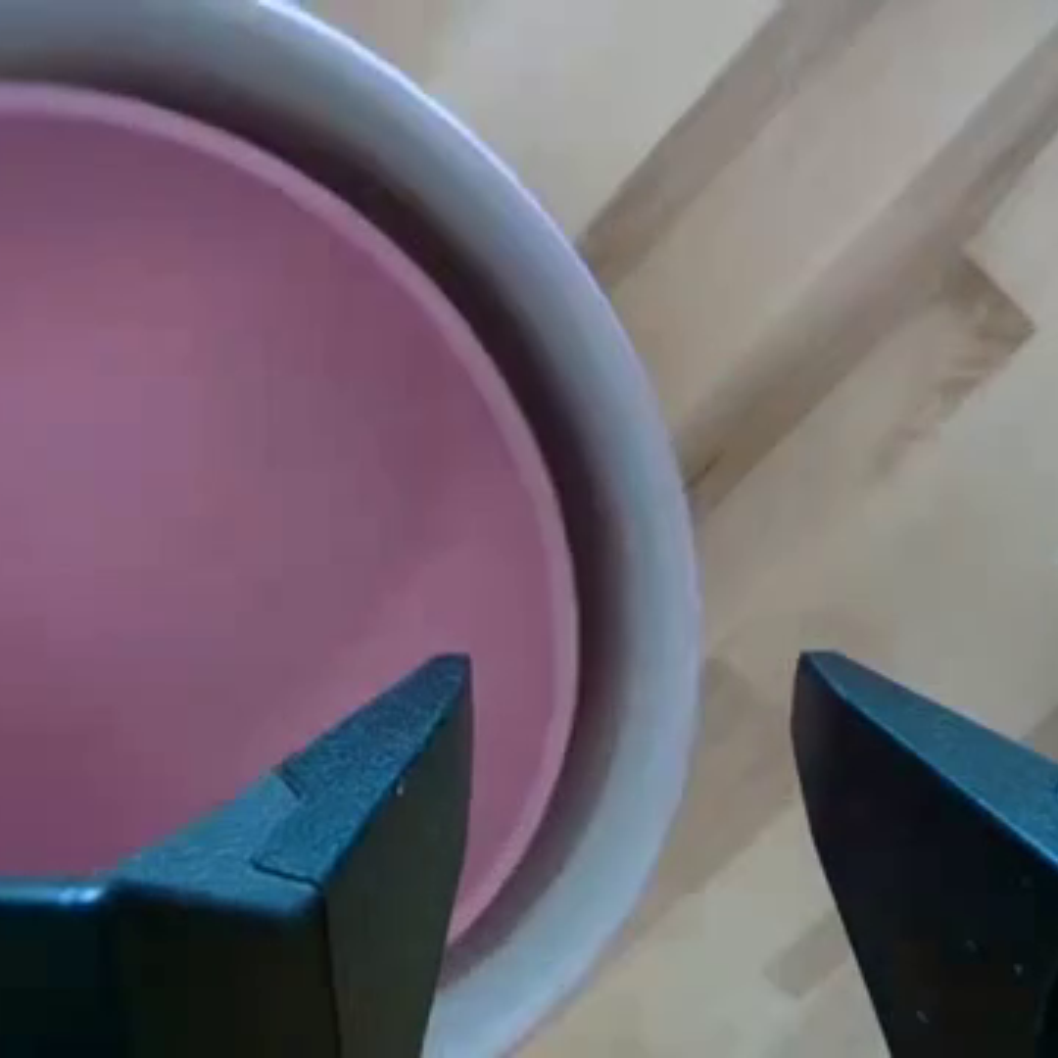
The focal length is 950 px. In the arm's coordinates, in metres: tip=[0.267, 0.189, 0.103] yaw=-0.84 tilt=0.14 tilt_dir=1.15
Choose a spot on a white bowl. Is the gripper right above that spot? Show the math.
White bowl: pixel (642, 559)
Going straight down, the gripper lands at: (608, 638)
Error right in the image: about 0.005 m
Error up in the image: about 0.012 m
Image right, in the arm's axes = (cos(yaw), sin(yaw)) = (cos(-0.84), sin(-0.84)) = (0.667, -0.745)
Image up, in the arm's axes = (-sin(yaw), cos(yaw)) = (0.745, 0.667)
Move = error right * image right + error up * image up = 0.005 * (0.667, -0.745) + 0.012 * (0.745, 0.667) = (0.012, 0.004) m
Goal = tip + move = (0.267, 0.189) + (0.012, 0.004) = (0.279, 0.193) m
Length of the move = sqrt(0.012^2 + 0.004^2) = 0.013 m
Lined up (within 0.02 m)? 0.013 < 0.02, so yes
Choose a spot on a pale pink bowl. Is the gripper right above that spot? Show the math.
Pale pink bowl: pixel (19, 504)
Going straight down, the gripper lands at: (608, 638)
Error right in the image: about -0.105 m
Error up in the image: about 0.012 m
Image right, in the arm's axes = (cos(yaw), sin(yaw)) = (cos(-0.84), sin(-0.84)) = (0.667, -0.745)
Image up, in the arm's axes = (-sin(yaw), cos(yaw)) = (0.745, 0.667)
Move = error right * image right + error up * image up = -0.105 * (0.667, -0.745) + 0.012 * (0.745, 0.667) = (-0.061, 0.086) m
Goal = tip + move = (0.267, 0.189) + (-0.061, 0.086) = (0.206, 0.275) m
Length of the move = sqrt((-0.061)^2 + 0.086^2) = 0.105 m
Lined up (within 0.02 m)? 0.105 >= 0.02, so no
